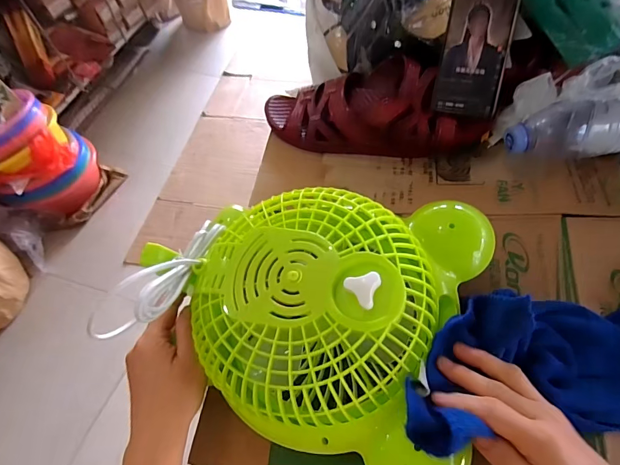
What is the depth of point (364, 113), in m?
0.457
